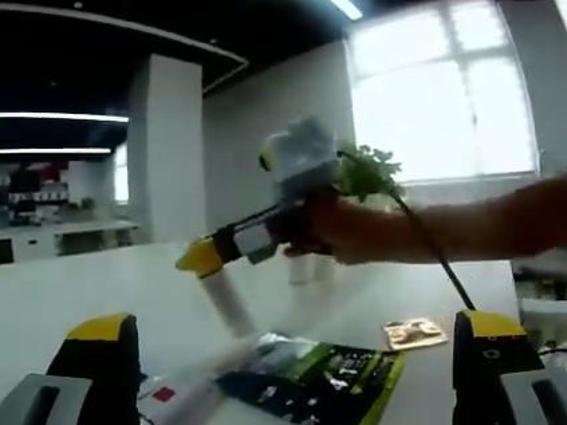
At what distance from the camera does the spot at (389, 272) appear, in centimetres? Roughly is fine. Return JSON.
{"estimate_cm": 51}
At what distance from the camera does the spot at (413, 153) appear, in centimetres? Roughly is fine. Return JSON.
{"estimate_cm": 237}
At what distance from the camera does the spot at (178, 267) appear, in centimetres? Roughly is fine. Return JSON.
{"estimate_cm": 25}
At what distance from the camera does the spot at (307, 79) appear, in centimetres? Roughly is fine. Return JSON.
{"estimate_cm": 291}
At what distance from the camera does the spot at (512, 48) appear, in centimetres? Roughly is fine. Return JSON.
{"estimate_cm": 161}
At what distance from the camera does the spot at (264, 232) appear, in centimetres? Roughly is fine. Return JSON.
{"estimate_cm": 24}
